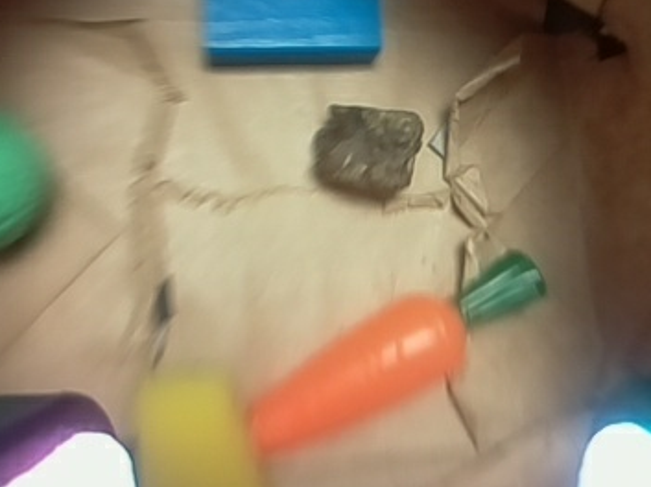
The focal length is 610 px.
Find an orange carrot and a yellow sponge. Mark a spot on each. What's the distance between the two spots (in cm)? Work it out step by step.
Orange carrot: at (362, 371), depth ≈ 19.2 cm
Yellow sponge: at (209, 471), depth ≈ 17.5 cm
Offset across the image ≈ 5.2 cm
Depth offset = 19.2 − 17.5 = 1.7 cm
Straight-line distance = √(offset across the image² + depth offset²) = √(5.2² + 1.7²) = 5.5 cm
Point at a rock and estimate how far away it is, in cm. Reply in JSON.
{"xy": [367, 148], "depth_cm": 20.3}
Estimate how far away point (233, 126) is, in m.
0.209
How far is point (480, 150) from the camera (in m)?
0.224
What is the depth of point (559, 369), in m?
0.218
